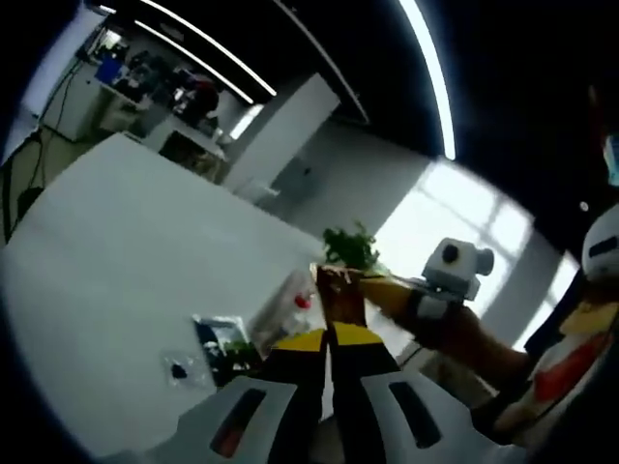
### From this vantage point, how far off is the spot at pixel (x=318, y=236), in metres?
about 3.176m

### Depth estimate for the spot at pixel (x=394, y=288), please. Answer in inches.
about 6.2in

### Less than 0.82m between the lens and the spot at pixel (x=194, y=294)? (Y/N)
Y

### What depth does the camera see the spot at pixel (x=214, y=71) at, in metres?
about 3.304m

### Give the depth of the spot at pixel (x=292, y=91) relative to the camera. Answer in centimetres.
about 253.4cm

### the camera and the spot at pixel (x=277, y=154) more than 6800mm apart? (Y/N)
N

